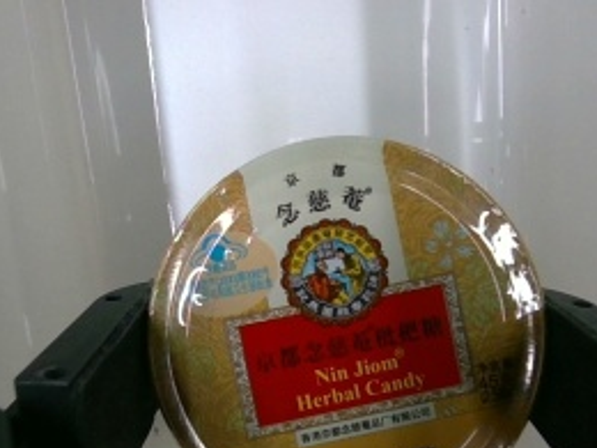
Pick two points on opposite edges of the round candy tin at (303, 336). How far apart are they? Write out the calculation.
Physical size ≈ 6.5 cm
Edges: (152, 336), (540, 336)
Size in the image = 540 - 152 = 388 px
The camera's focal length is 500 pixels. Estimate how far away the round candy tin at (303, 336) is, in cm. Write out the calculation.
Distance from the camera = focal length × physical size / size in the image = 500 × 6.5 / 388 = 8.4 cm
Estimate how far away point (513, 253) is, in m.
0.08
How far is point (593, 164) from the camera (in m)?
0.19
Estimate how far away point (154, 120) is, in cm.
18.3
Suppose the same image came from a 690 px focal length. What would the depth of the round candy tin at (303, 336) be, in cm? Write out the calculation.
Distance from the camera = focal length × physical size / size in the image = 690 × 6.5 / 388 = 11.6 cm
